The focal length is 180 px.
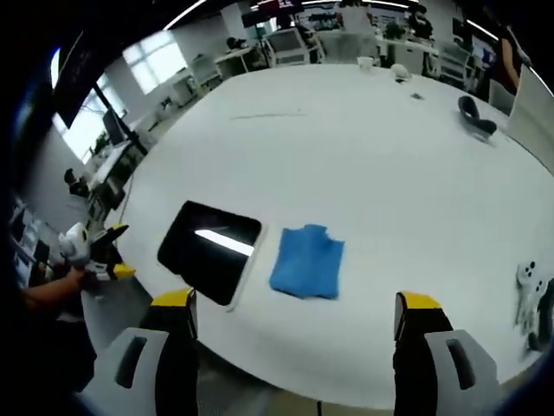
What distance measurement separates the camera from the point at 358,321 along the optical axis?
0.202m

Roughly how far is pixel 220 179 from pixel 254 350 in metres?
0.358

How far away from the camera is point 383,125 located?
0.387 m

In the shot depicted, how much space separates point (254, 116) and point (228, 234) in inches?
16.35

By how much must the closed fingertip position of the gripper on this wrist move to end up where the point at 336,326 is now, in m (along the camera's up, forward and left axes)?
(-0.103, 0.078, -0.055)

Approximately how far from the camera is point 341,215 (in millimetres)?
290

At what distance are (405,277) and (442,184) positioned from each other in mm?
215

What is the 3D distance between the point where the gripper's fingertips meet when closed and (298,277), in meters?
0.108

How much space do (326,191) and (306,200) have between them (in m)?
0.040

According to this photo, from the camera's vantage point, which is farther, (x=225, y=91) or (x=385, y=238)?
(x=225, y=91)

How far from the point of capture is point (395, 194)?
28.6 cm

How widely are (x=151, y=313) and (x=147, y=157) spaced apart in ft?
2.919

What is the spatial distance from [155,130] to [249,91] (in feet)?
14.481

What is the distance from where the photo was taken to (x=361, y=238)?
0.861 ft

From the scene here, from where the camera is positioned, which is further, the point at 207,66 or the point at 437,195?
the point at 207,66

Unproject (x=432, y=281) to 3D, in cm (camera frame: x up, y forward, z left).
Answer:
(-10.8, 19.6, -21.9)

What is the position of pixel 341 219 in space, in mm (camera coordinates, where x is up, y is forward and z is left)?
(-16, 287, -87)

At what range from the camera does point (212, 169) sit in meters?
0.434

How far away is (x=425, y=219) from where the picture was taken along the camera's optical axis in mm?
248

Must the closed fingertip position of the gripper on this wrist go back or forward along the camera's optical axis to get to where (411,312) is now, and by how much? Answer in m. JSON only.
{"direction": "back", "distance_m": 0.058}

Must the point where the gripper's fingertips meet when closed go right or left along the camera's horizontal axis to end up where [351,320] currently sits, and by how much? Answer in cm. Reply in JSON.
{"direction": "right", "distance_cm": 7.6}

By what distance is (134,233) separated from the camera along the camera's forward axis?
0.397m

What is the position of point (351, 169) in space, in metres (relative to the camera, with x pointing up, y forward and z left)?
(0.079, 0.335, -0.123)

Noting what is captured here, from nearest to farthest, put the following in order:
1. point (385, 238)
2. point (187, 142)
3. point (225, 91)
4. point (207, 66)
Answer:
point (385, 238) → point (187, 142) → point (225, 91) → point (207, 66)

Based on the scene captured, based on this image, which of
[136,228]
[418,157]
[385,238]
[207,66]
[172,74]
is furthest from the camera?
[172,74]

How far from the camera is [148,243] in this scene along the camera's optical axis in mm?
362

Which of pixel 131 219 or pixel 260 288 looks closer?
pixel 260 288
